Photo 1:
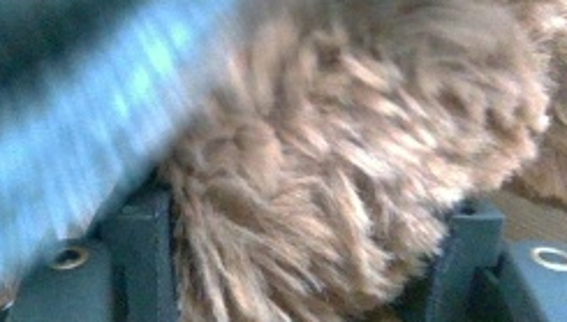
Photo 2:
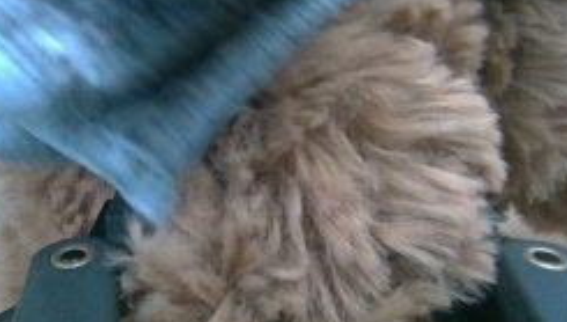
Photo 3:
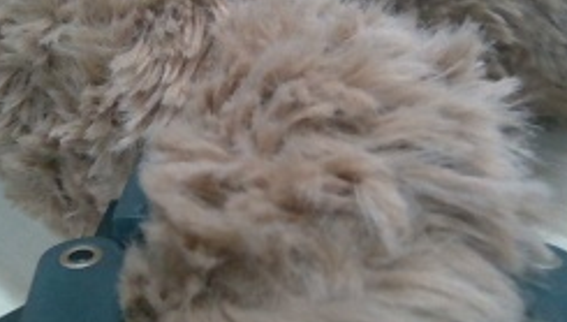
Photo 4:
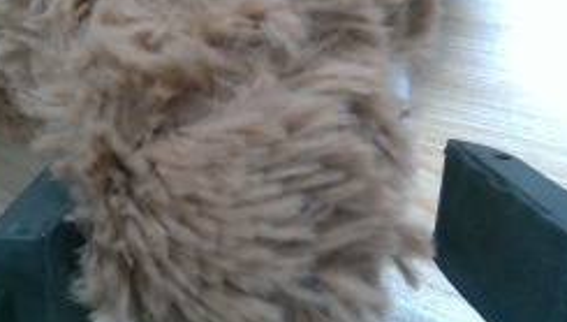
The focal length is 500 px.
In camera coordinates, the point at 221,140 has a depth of 0.07 m.
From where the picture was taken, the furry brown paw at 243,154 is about 0.07 m away.
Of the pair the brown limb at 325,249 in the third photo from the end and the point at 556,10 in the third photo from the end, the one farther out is the point at 556,10 in the third photo from the end.
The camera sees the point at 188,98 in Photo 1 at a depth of 0.07 m.
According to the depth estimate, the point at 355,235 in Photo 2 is 0.07 m from the camera.
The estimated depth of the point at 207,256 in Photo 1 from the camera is 0.08 m.
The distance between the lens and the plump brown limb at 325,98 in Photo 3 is 0.07 m.
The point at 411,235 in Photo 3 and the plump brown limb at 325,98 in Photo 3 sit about 0.02 m from each other.
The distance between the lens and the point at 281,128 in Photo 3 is 0.07 m.
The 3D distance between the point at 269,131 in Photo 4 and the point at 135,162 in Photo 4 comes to 0.02 m.
